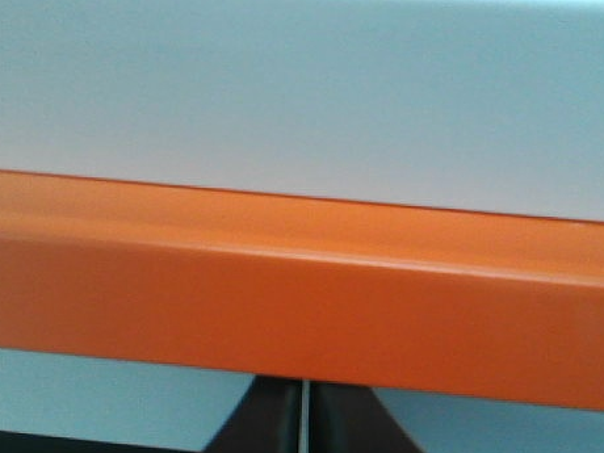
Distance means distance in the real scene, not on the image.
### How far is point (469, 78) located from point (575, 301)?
About 3.7 centimeters

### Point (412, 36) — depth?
About 9.8 centimeters

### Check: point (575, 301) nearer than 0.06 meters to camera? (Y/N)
N

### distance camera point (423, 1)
About 9.6 centimeters

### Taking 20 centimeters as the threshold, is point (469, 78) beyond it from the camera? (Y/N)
N

